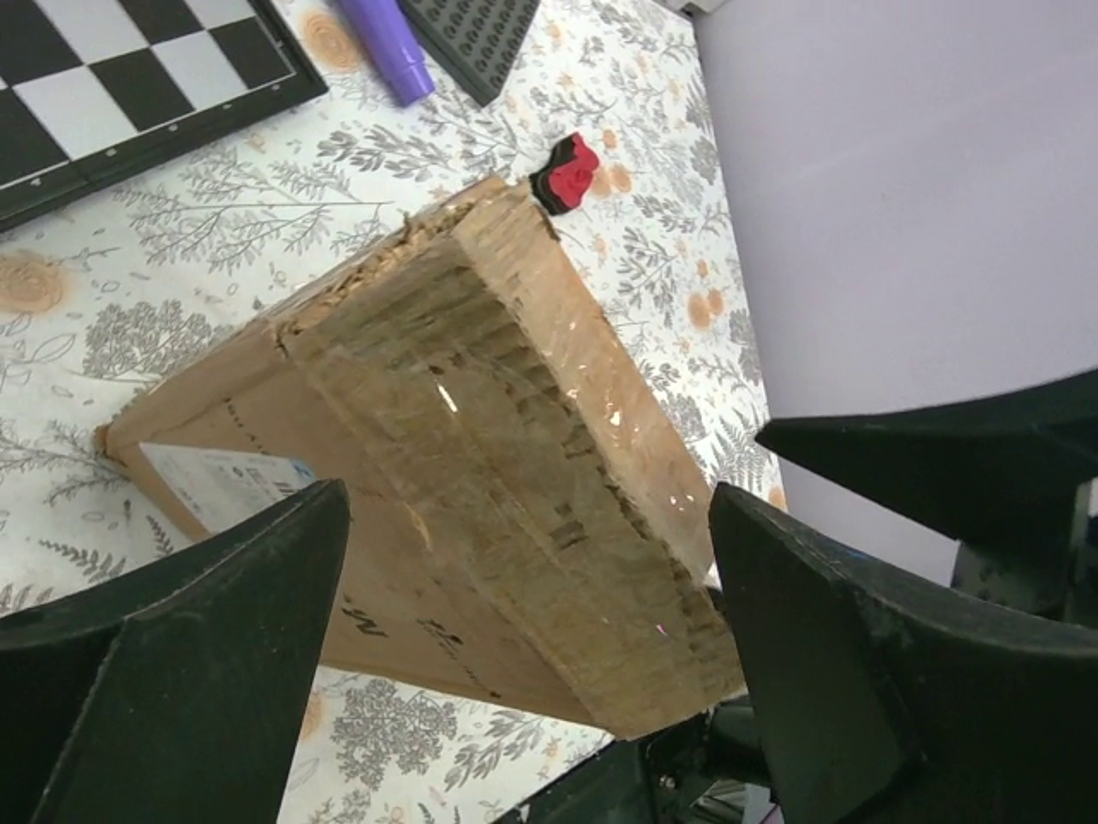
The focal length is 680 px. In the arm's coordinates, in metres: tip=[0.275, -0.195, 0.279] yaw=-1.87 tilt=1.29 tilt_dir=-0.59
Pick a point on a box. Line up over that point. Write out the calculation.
Box: pixel (452, 376)
Spot straight below the gripper: (156, 561)
Gap right in the picture ≈ -0.007 m, after correcting for the viewing angle (in raw pixels, the point is right of the landing spot)
Gap up in the picture ≈ 0.032 m
Picture right, in the arm's axes = (cos(yaw), sin(yaw)) = (cos(-1.87), sin(-1.87)) = (-0.295, -0.956)
Picture up, in the arm's axes = (-sin(yaw), cos(yaw)) = (0.956, -0.295)
Move = gap right × picture right + gap up × picture up = -0.007 × (-0.295, -0.956) + 0.032 × (0.956, -0.295) = (0.033, -0.003) m
Goal = tip + move = (0.275, -0.195) + (0.033, -0.003) = (0.308, -0.198) m
Length of the move = √(0.033² + (-0.003)²) = 0.033 m
Lined up before moving (within 0.02 m)? 0.033 ≥ 0.02, so no
